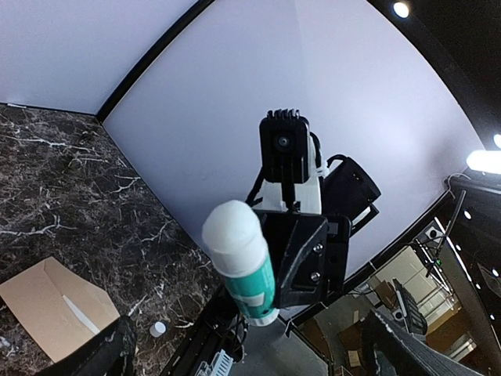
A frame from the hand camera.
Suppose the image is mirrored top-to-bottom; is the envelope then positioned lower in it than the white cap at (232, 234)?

No

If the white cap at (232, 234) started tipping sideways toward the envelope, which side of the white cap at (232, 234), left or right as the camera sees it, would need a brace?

Left

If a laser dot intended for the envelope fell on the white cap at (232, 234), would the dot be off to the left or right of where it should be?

Right

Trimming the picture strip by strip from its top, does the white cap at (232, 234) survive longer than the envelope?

No

